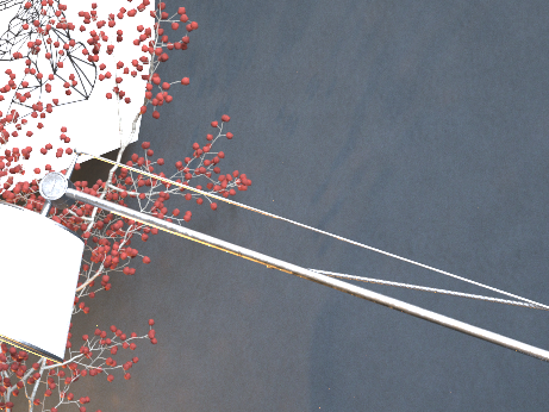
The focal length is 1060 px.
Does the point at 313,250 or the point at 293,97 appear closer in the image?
the point at 313,250

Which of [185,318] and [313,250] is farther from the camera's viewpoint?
[185,318]

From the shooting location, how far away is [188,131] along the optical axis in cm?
151

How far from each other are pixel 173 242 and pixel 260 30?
0.32 m

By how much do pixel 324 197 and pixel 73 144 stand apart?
40cm

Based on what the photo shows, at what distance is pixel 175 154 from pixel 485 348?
0.59m

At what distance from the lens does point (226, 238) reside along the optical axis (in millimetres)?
1405

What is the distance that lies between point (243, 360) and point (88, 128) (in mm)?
406

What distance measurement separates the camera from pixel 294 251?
132cm

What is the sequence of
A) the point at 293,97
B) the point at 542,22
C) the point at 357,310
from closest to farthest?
the point at 542,22, the point at 357,310, the point at 293,97

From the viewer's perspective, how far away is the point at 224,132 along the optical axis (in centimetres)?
146

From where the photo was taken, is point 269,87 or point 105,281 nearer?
point 105,281

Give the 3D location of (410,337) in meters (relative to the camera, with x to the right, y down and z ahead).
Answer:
(0.15, 0.15, 1.17)

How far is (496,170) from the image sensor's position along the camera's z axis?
3.77ft

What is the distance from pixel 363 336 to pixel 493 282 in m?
0.17

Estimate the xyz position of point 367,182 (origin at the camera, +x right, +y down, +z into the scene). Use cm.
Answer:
(11, -3, 127)

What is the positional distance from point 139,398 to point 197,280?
186 mm

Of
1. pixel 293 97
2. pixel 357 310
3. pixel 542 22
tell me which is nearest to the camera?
pixel 542 22

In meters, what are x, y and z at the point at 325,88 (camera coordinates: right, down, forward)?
(0.06, -0.15, 1.35)

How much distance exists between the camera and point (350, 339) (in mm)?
1227

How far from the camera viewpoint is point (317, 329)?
1.26 meters

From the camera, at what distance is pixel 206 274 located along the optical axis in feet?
4.65

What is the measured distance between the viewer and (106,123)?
145 centimetres
